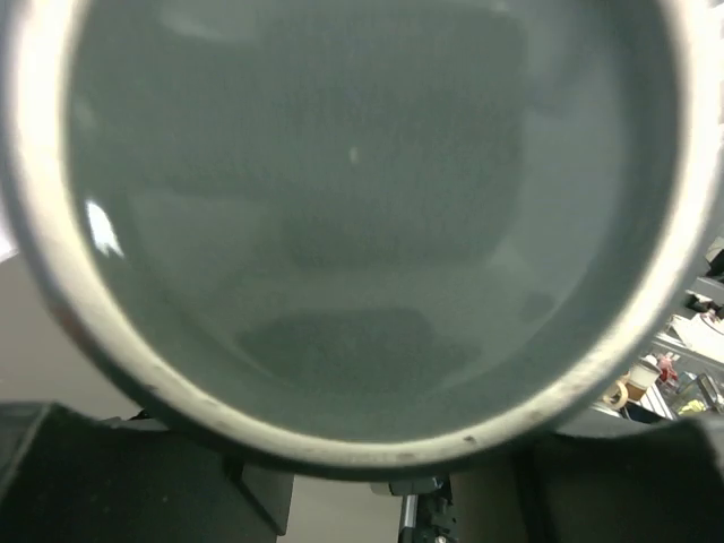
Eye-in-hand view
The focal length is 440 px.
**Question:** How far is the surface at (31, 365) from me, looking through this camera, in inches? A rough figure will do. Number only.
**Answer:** 23

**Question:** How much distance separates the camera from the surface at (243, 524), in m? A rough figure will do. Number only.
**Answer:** 0.08

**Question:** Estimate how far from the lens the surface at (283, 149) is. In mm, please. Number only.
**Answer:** 45

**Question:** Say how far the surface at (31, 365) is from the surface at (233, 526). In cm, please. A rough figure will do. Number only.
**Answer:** 65

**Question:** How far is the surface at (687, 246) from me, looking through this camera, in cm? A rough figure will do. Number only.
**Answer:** 5

